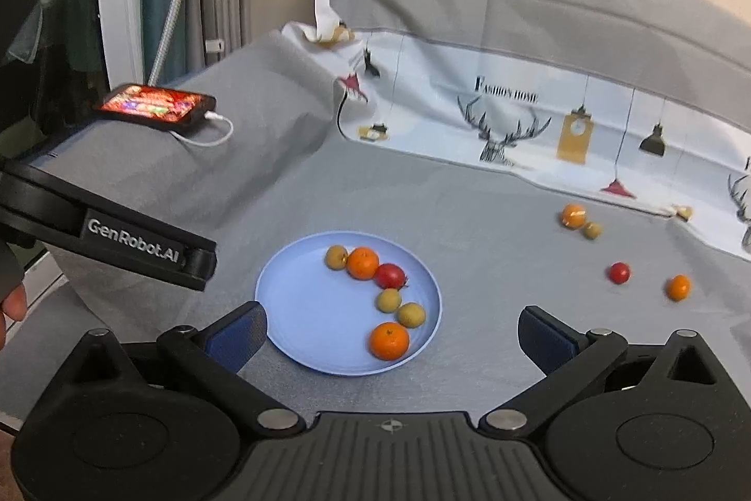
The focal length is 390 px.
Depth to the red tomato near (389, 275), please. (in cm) 42.9 cm
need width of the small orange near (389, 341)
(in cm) 3.8 cm
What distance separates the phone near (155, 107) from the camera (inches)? 15.2 in
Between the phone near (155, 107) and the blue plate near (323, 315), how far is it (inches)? 12.3 in
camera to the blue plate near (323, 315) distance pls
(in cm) 39.6 cm
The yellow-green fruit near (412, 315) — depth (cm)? 39.0 cm
